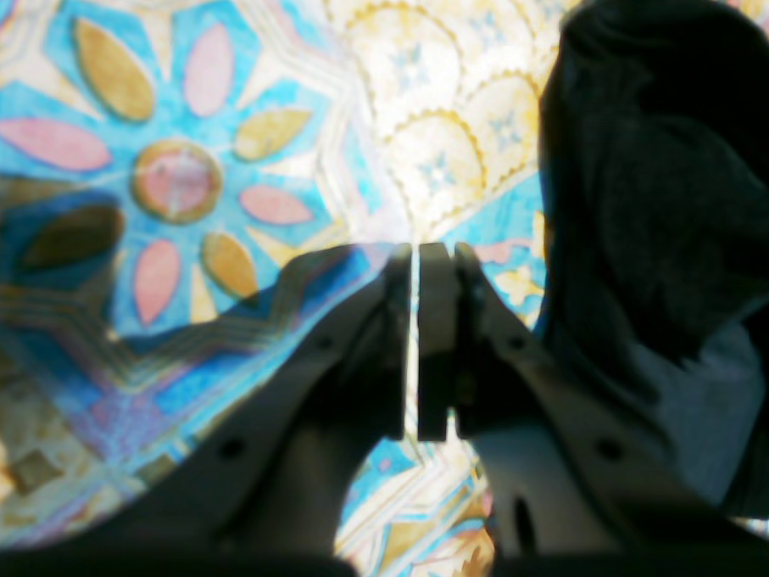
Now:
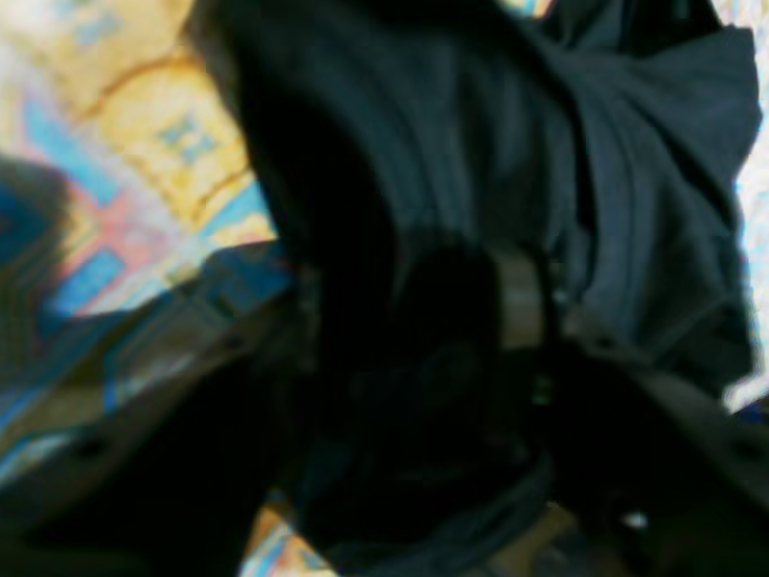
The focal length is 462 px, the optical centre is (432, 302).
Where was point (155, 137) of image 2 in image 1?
[420, 167]
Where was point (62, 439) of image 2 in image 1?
hidden
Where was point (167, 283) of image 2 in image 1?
hidden
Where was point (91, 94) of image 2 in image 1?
[390, 126]
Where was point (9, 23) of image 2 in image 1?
[359, 65]
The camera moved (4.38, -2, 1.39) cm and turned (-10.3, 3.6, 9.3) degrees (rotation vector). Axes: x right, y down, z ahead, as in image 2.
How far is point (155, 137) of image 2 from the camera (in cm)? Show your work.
In image 1: (420, 167)
Lens distortion: small
With the camera's turn undone = (420, 167) rotated by (10.3, -3.6, -9.3) degrees = (358, 77)
Shift in x = 358 − 155 = 203 px
Pixels from centre = 358 − 432 = -74 px
Depth = (focal length × move right − pixels from centre × move ahead) ÷ shift = (462 × 4.38 − (-74) × 1.39) ÷ 203 = (2023.56 − (-102.86)) ÷ 203 = 2126.42 ÷ 203 = 10.5 cm
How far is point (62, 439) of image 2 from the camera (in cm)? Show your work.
In image 1: hidden, so can't triangulate
Estimated depth ≈ 10.7 cm
